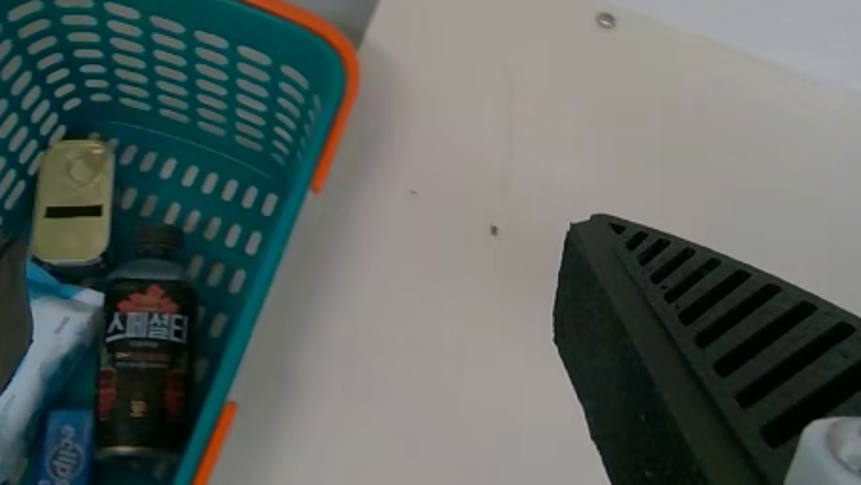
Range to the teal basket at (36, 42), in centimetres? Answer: 54.1
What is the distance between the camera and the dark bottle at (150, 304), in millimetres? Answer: 510
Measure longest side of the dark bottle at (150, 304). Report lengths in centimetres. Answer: 16.4
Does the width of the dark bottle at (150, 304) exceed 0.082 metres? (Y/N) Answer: N
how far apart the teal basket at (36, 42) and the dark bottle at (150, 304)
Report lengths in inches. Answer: 8.3
